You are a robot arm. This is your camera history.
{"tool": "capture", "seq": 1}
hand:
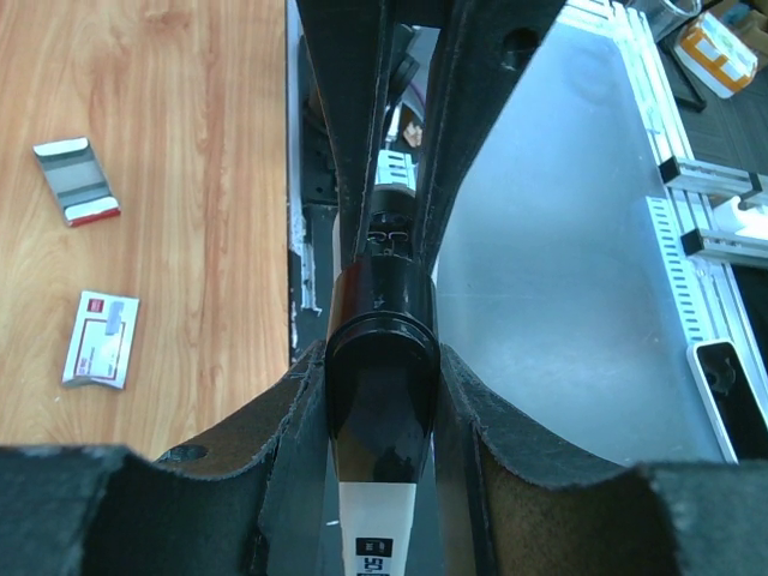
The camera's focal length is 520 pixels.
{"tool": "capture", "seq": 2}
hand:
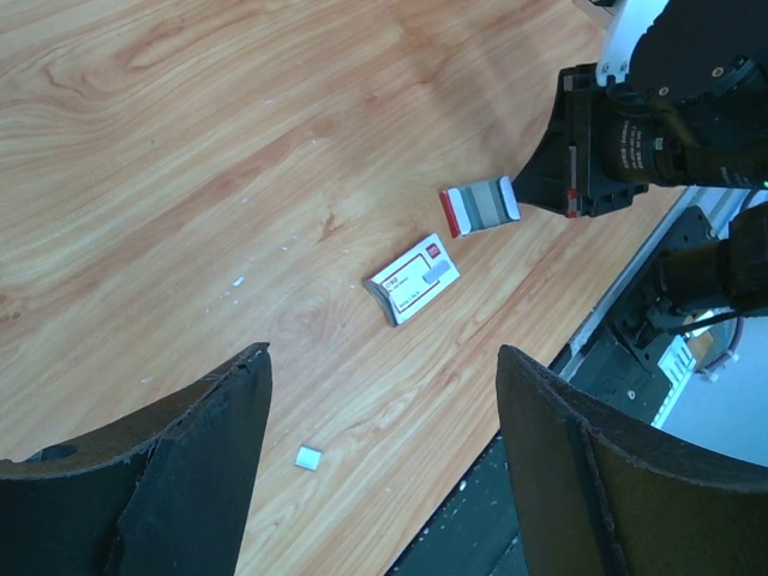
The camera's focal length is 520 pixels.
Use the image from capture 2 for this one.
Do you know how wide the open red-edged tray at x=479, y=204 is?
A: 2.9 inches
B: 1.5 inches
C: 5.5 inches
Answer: B
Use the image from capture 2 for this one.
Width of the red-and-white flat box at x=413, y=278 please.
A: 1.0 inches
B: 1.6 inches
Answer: B
